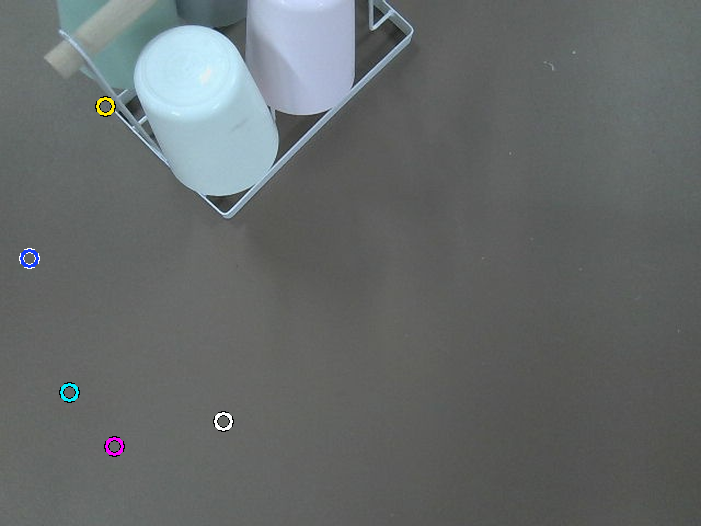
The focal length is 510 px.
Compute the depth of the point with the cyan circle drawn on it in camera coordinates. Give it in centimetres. 38.9 centimetres
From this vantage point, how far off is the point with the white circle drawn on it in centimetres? 39.4 centimetres
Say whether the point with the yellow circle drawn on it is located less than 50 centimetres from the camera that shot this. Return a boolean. true
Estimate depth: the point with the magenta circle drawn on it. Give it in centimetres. 38.6 centimetres
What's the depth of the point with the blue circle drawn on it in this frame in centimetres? 40.0 centimetres
